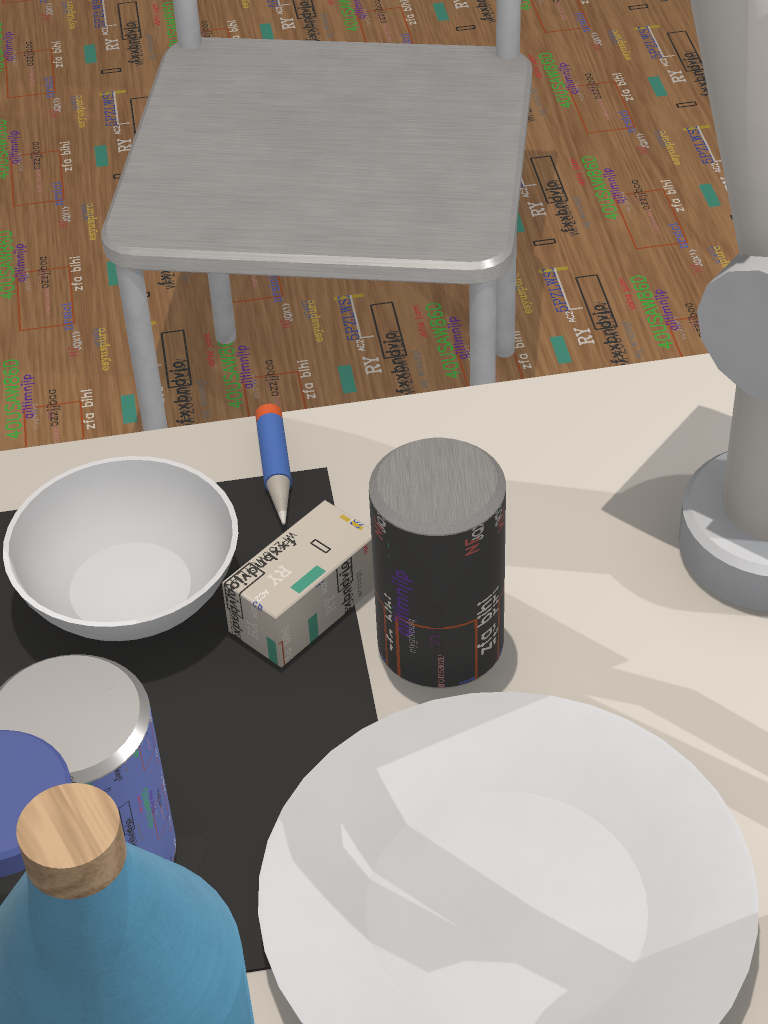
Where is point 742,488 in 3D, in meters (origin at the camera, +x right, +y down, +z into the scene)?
(0.185, -0.012, 0.992)

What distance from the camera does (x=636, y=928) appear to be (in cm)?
87.9

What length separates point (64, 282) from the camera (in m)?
2.723

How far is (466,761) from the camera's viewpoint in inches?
37.06

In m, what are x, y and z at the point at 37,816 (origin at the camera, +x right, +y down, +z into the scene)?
(-0.101, 0.089, 0.562)

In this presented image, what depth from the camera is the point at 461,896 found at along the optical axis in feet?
2.933

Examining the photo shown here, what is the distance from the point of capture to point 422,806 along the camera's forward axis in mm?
929

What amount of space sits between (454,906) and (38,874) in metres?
0.369

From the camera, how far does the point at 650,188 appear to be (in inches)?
111.41

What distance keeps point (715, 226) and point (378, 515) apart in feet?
6.397

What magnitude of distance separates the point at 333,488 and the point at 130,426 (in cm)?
145.0

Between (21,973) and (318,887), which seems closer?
(21,973)

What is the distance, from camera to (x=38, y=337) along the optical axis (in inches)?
103.97

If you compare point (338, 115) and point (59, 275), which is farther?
point (59, 275)

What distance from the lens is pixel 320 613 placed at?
1.004 m

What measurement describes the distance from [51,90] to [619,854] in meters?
2.402

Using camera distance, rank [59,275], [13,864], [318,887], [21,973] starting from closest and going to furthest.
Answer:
[21,973], [13,864], [318,887], [59,275]
